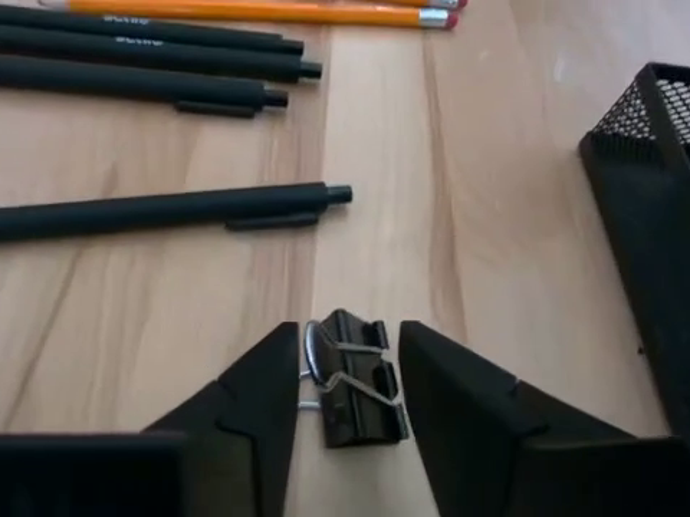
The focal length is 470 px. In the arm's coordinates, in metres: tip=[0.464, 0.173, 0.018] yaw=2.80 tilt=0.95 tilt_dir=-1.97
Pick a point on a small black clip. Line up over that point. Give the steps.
Small black clip: pixel (354, 391)
Spot straight below the gripper: (338, 366)
Offset right in the image ≈ 0.005 m
Offset up in the image ≈ -0.007 m
Image right, in the arm's axes = (cos(yaw), sin(yaw)) = (cos(2.80), sin(2.80)) = (-0.942, 0.335)
Image up, in the arm's axes = (-sin(yaw), cos(yaw)) = (-0.335, -0.942)
Move = offset right · image right + offset up · image up = 0.005 · (-0.942, 0.335) + (-0.007) · (-0.335, -0.942) = (-0.002, 0.008) m
New position = tip + move = (0.464, 0.173) + (-0.002, 0.008) = (0.462, 0.181) m
Length of the move = √((-0.002)² + 0.008²) = 0.008 m
Already lined up (within 0.02 m)? 0.008 < 0.02, so yes
